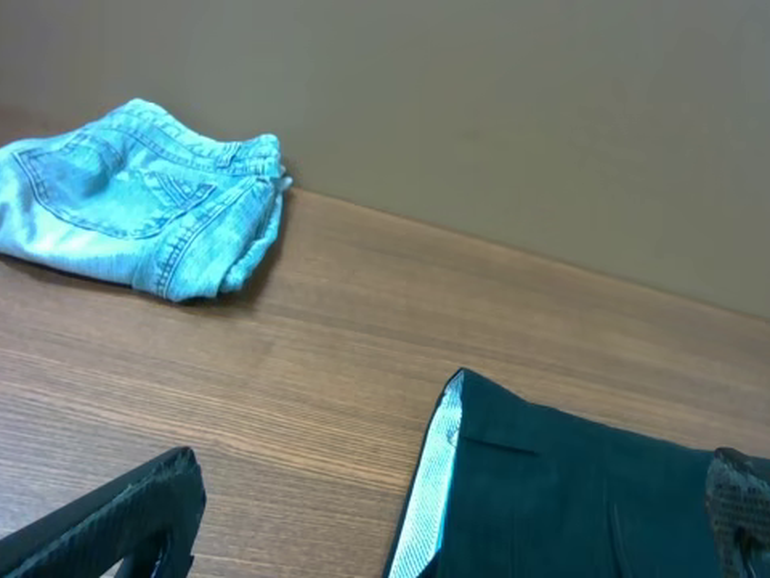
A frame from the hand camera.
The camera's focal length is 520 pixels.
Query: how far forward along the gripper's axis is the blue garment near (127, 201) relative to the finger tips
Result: Estimated 33.7 centimetres.
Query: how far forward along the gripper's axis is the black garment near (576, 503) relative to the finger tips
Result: Estimated 16.0 centimetres.
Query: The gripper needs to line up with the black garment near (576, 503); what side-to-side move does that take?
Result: For the black garment near (576, 503): 7.3 centimetres right.
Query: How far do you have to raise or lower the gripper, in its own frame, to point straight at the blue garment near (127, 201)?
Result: It's 4.8 centimetres down.
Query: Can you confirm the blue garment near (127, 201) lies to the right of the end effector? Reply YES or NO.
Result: NO.
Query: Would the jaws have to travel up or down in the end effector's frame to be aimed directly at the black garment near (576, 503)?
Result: It's down.
